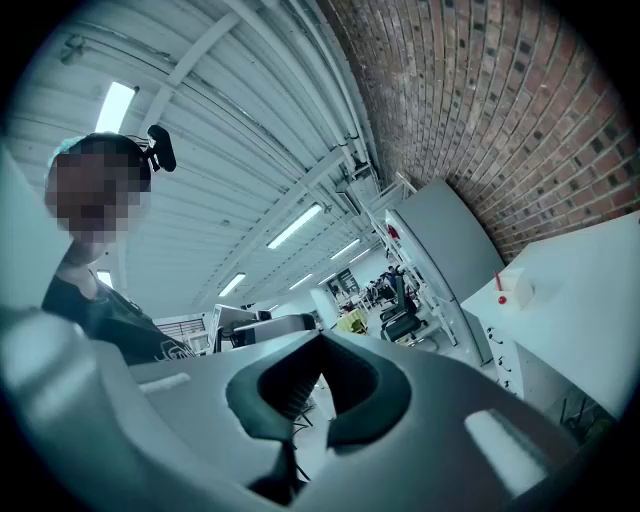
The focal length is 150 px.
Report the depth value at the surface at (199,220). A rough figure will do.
Its depth is about 1.8 m.
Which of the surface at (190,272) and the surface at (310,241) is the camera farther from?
I think the surface at (310,241).
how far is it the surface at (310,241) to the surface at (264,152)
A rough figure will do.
roughly 2.6 m
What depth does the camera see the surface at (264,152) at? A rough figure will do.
The camera is 1.5 m from the surface at (264,152).
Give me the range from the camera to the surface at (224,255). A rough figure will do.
Somewhere near 2.8 m.
